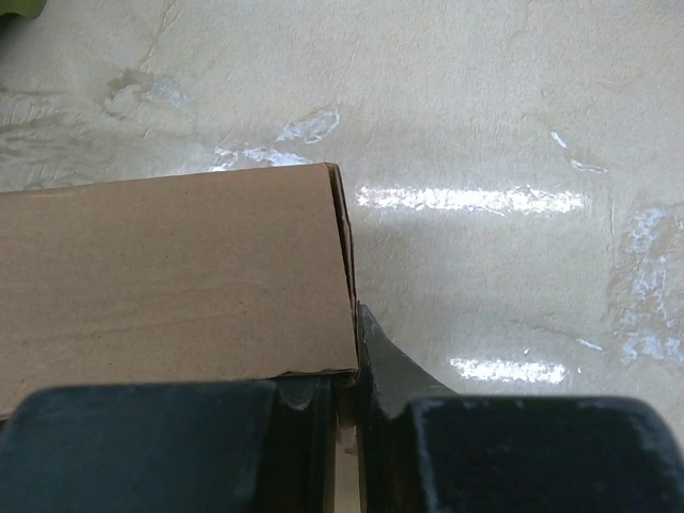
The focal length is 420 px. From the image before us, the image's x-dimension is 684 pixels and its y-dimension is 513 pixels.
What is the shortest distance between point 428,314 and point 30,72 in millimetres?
237

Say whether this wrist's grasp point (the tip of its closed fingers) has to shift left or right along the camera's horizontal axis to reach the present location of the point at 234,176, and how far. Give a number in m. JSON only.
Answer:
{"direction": "left", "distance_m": 0.030}

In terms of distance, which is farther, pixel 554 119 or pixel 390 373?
pixel 554 119

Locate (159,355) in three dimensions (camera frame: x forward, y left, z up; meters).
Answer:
(0.097, 0.044, -0.021)

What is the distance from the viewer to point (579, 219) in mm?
198

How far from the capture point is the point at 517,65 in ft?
0.641

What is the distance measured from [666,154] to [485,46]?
9.8cm

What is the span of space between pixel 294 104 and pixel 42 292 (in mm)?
141

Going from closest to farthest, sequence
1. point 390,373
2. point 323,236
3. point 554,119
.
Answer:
point 390,373
point 323,236
point 554,119

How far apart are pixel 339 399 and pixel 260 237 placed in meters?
0.045

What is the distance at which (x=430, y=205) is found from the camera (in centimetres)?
20.3

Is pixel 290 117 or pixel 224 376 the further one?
pixel 290 117

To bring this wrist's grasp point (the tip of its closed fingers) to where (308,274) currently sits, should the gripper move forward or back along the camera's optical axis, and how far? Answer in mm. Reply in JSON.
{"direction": "back", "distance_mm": 46}

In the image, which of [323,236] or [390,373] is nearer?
[390,373]

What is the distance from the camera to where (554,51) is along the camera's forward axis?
0.636 feet

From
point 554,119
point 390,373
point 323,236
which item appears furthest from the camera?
point 554,119

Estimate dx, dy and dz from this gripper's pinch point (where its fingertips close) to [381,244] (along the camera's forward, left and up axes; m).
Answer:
(0.057, -0.016, 0.027)

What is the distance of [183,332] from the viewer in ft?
0.325

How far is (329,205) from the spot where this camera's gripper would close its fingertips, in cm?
5.2

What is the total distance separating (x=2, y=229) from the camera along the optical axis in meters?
0.109

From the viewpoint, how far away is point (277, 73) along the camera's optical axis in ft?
0.670

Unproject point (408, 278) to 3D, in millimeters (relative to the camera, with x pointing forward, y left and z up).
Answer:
(206, -28, -7)

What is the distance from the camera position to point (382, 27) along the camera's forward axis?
0.199 meters

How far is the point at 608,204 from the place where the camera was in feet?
0.645

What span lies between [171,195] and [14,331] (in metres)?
0.049

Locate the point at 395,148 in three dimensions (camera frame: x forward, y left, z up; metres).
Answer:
(0.202, -0.022, 0.055)

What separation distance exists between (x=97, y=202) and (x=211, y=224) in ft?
0.107
